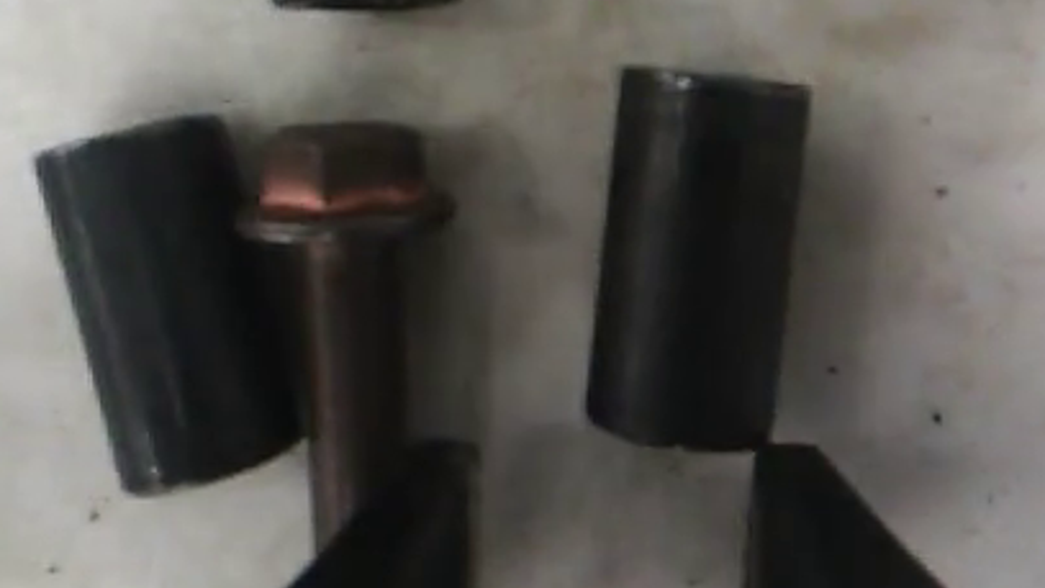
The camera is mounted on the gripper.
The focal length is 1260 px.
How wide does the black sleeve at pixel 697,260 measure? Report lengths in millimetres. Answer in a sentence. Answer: The estimated width of the black sleeve at pixel 697,260 is 17 mm.
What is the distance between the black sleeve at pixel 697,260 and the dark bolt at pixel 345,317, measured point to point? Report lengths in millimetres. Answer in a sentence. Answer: The actual distance between the black sleeve at pixel 697,260 and the dark bolt at pixel 345,317 is close to 35 mm.
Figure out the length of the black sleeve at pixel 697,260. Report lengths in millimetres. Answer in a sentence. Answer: Measured end to end, the black sleeve at pixel 697,260 is approximately 33 mm.
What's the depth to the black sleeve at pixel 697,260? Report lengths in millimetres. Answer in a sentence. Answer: Along the camera's viewing axis, the black sleeve at pixel 697,260 is 112 mm out.
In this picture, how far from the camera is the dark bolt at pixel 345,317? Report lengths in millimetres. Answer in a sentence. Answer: The z-distance from the camera to the dark bolt at pixel 345,317 is 122 mm.
